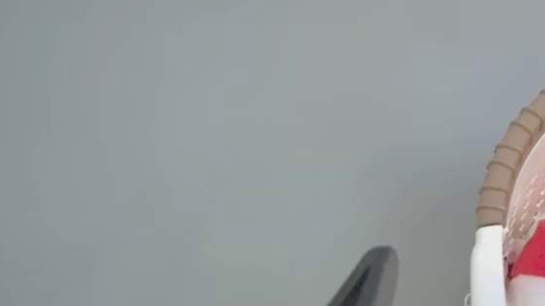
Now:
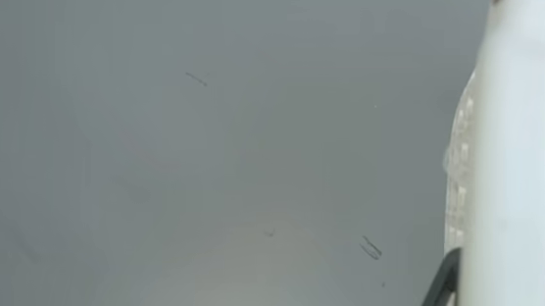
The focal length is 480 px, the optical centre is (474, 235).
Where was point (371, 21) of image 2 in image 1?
[428, 215]
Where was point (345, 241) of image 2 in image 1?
out of view
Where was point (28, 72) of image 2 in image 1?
[213, 283]
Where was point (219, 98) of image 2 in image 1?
[332, 283]
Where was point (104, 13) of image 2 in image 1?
[259, 239]
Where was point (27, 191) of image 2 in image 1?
out of view
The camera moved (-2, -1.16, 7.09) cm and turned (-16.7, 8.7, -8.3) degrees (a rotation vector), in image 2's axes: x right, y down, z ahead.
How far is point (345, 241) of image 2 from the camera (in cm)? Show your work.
In image 1: out of view, so can't triangulate
Estimated depth ≈ 21.2 cm
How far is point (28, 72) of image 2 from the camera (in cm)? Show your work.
In image 1: (213, 283)
Lens distortion: too large to triangulate
Estimated depth ≈ 17.5 cm
